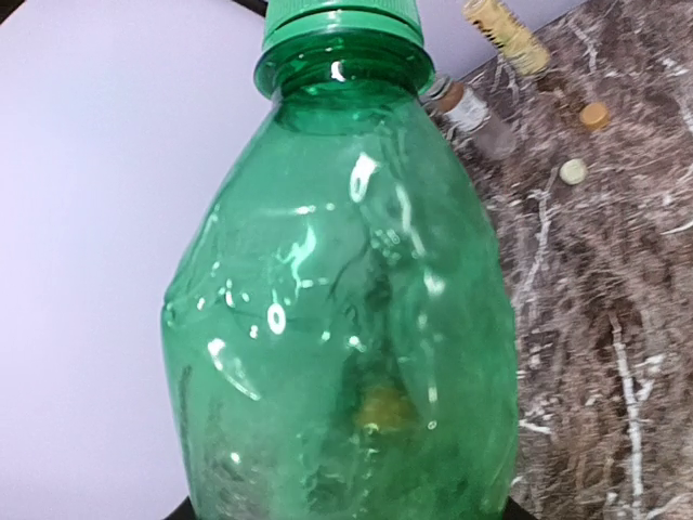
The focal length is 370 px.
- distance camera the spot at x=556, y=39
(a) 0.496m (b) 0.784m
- a
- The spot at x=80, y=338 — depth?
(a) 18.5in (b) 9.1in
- a
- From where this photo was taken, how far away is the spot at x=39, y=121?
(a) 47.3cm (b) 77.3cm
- a
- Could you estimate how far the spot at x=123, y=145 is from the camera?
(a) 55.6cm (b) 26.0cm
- a
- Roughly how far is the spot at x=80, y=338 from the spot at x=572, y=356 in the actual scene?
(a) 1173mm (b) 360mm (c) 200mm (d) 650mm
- d
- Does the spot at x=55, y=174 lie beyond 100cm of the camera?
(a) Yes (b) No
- b
